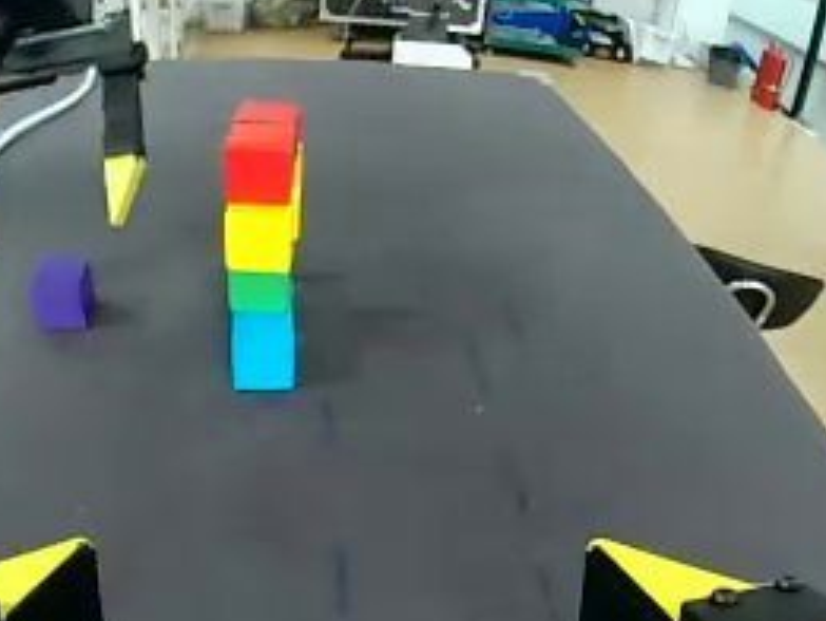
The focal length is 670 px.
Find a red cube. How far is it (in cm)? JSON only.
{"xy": [257, 147], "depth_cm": 29.0}
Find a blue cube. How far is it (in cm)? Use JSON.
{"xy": [264, 337], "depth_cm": 32.3}
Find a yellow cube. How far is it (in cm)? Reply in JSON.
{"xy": [257, 229], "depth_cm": 30.3}
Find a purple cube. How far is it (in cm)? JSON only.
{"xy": [61, 293], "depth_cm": 34.4}
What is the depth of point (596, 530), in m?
0.276
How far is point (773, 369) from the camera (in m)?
0.378
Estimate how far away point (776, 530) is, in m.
0.274
